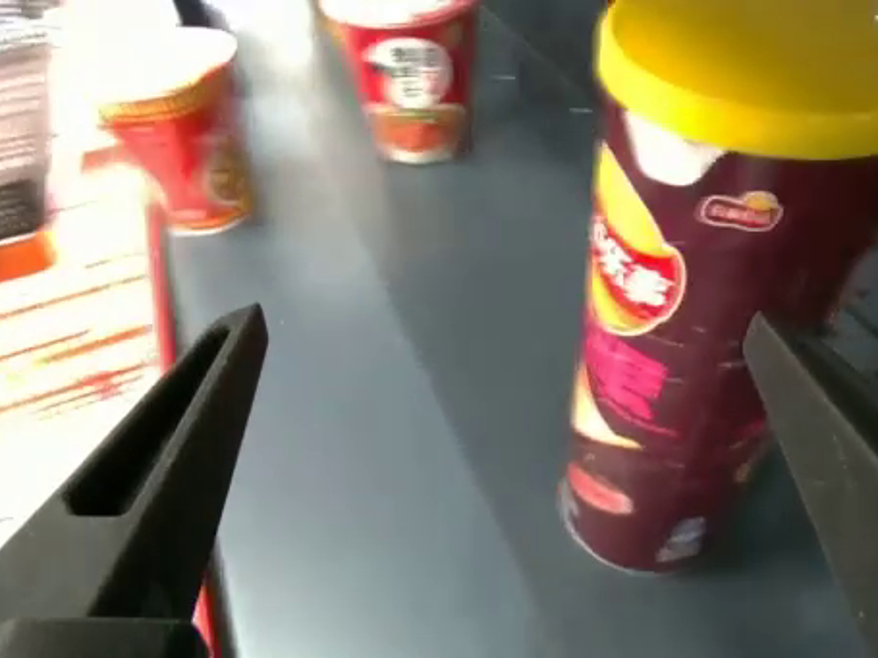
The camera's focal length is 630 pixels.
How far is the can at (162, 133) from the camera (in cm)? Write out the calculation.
Physical span ≈ 6.7 cm
Opposite edges: (119, 138), (238, 125)
Apparent span = sqrt((238 - 119)^2 + (138 - 125)^2) = 120 px
Distance = focal length * physical span / apparent span = 630 * 6.7 / 120 = 35.2 cm
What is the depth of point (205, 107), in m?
0.362
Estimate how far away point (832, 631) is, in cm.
24.4
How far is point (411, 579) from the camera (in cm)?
26.7
